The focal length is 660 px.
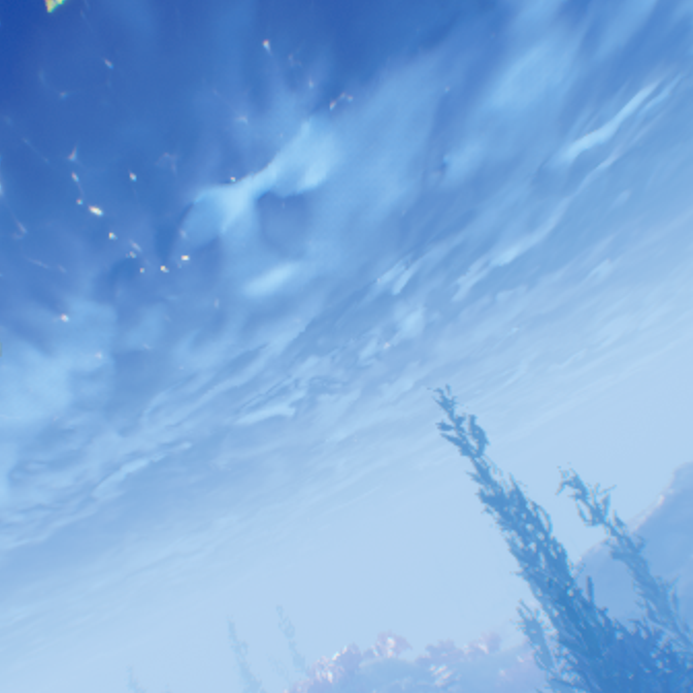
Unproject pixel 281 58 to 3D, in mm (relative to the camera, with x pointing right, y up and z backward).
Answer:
(-920, 3931, -9576)

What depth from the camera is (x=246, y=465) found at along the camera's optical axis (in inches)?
1071

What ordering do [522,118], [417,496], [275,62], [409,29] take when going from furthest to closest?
[417,496] → [522,118] → [409,29] → [275,62]

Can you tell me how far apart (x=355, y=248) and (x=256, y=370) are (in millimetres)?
5285

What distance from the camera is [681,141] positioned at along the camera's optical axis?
1925 centimetres

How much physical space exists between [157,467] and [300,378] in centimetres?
588

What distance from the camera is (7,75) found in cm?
776

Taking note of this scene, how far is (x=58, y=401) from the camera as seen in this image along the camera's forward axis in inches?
583

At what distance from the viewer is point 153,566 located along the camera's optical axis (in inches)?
1447

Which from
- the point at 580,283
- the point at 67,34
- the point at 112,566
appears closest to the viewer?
the point at 67,34

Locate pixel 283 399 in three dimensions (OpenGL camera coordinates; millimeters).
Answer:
(-2150, -1874, -22140)

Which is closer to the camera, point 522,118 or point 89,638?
point 522,118

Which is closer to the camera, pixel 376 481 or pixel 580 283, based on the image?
pixel 580 283

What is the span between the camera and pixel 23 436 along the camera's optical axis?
15.4 metres

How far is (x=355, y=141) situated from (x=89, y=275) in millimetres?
5206

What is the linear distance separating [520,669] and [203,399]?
14.6 m

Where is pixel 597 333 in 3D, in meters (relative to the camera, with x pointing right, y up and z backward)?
(14.18, 0.55, -38.12)

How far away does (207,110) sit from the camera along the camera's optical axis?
9.70 m

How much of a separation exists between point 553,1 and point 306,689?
21193 mm

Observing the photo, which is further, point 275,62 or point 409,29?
point 409,29

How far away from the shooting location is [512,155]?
1523cm

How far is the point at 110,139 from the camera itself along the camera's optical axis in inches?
365

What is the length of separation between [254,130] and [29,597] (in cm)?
2755
